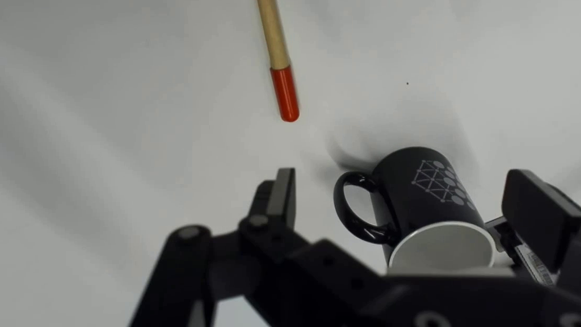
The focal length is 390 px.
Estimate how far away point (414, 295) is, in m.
0.080
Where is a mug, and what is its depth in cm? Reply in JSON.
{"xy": [444, 247], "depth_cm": 34.2}
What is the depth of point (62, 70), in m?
0.300
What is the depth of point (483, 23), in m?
0.300
